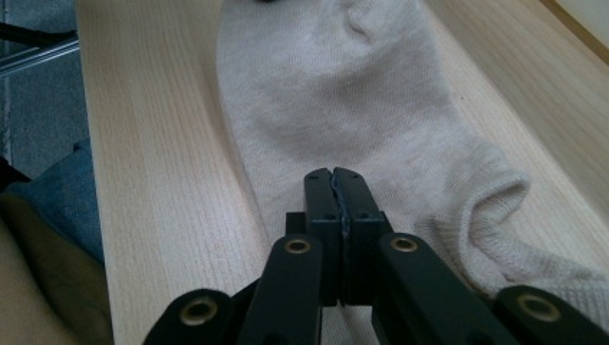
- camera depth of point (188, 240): 12 cm
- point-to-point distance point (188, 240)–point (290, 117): 6 cm
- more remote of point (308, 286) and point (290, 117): point (290, 117)
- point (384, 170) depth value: 10 cm
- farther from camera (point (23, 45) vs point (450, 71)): point (23, 45)
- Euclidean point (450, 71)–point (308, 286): 12 cm
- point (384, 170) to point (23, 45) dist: 151 cm
